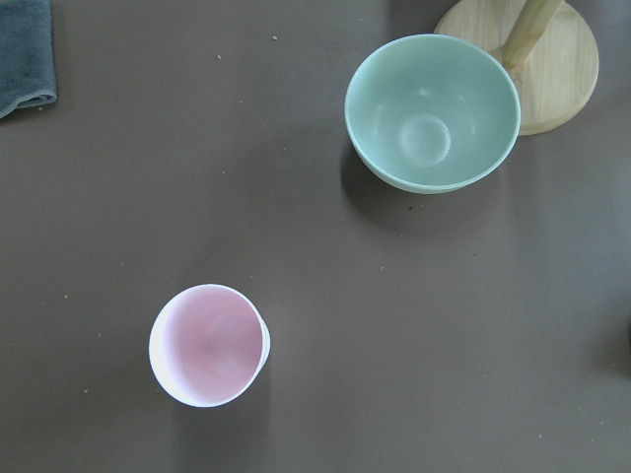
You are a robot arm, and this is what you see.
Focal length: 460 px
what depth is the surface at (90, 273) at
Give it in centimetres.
39.7cm
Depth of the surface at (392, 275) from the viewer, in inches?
15.0in
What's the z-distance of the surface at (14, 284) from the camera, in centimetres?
39.8cm
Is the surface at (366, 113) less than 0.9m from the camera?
yes
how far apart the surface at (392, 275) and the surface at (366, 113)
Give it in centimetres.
13.8cm
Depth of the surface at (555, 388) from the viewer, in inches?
13.8in
